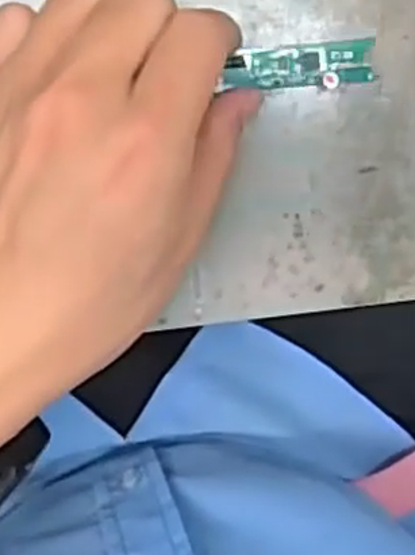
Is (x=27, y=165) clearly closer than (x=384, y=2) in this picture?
Yes

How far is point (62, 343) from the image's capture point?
0.264 meters

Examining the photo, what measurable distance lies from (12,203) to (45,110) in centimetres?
2.8

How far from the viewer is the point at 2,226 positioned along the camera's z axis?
0.841ft

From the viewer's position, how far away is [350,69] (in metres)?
0.310

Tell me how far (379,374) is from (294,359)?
64mm

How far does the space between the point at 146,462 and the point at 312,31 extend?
0.799ft

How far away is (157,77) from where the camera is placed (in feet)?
0.840

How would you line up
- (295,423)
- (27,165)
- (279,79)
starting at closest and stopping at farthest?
(27,165)
(279,79)
(295,423)

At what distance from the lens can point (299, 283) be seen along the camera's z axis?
32.9 cm

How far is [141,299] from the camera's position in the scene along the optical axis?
271 mm

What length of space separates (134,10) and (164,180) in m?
0.056

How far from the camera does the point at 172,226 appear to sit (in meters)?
0.266

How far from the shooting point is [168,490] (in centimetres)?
43.6

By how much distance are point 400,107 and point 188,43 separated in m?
0.098

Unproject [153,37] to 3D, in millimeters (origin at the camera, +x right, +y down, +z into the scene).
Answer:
(-17, -72, 262)

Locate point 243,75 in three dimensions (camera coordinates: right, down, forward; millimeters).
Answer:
(13, -71, 307)

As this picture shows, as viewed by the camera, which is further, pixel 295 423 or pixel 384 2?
pixel 295 423

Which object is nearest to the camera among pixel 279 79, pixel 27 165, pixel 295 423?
pixel 27 165

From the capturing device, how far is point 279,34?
0.314m

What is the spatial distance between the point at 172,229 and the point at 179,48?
0.179 ft

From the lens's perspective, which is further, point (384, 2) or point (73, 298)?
point (384, 2)

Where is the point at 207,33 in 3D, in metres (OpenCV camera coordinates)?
(0.000, -0.076, 0.269)
